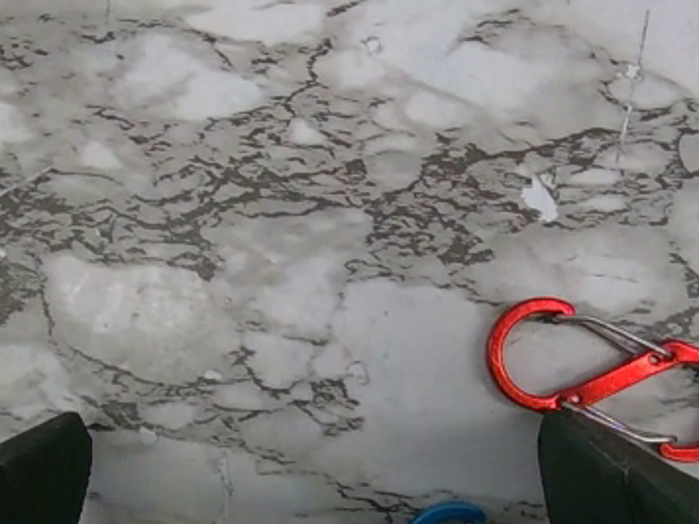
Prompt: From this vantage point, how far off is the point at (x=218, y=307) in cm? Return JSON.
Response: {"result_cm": 15.4}

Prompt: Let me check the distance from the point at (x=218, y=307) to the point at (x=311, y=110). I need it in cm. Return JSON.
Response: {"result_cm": 4.4}

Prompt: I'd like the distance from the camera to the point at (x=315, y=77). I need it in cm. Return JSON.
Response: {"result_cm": 15.9}

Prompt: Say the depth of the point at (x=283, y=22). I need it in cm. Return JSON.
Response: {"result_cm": 16.1}

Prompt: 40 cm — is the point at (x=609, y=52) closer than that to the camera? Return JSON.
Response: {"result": true}

